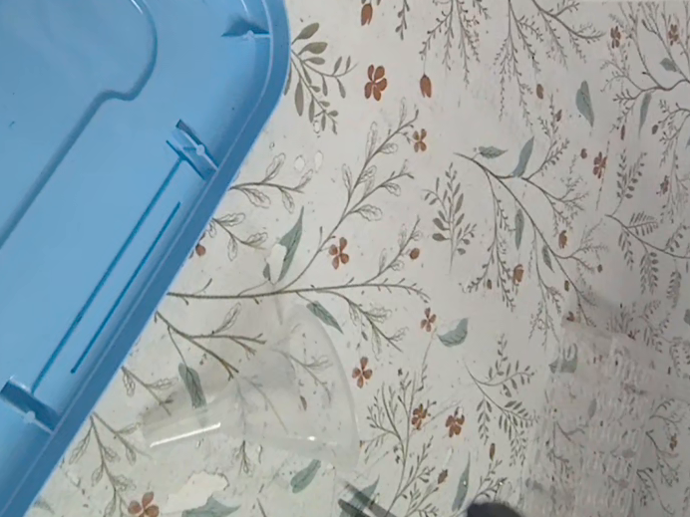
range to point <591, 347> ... 54.8 cm.
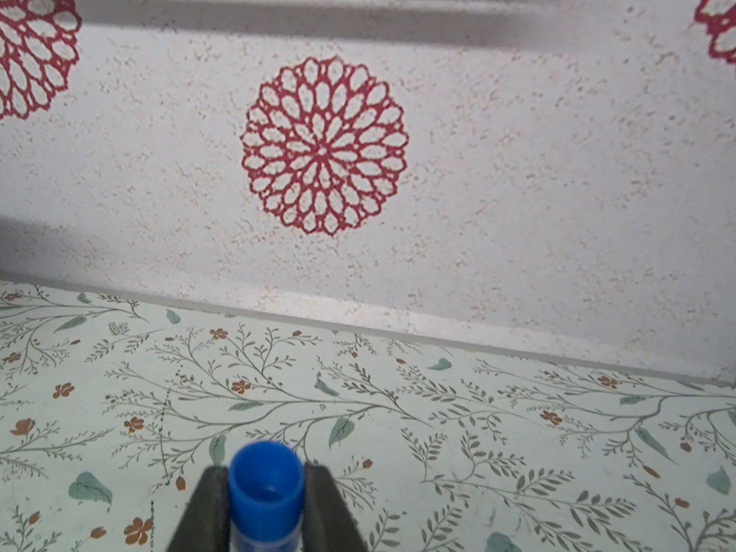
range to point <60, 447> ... 27.5 cm.
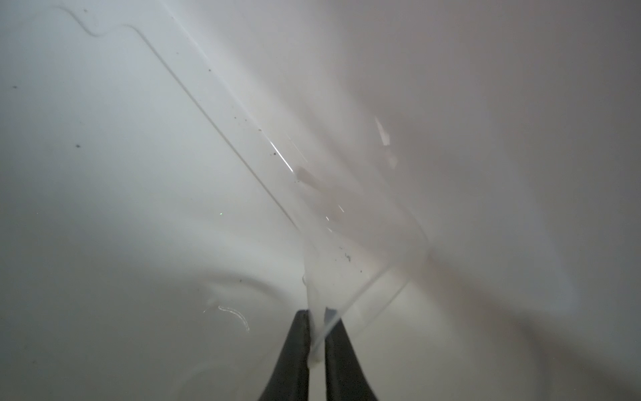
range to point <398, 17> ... 18.3 cm.
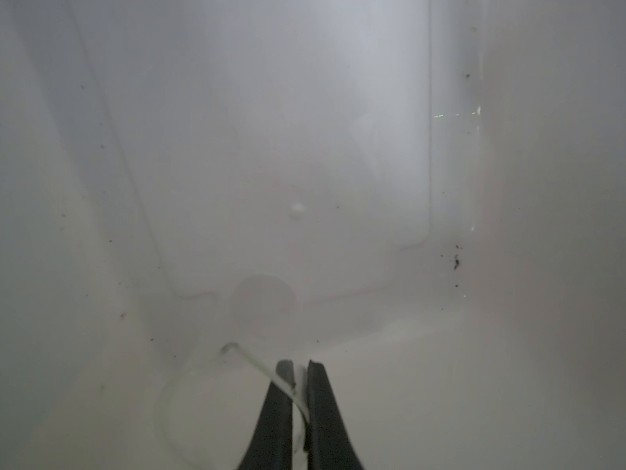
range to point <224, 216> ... 12.6 cm.
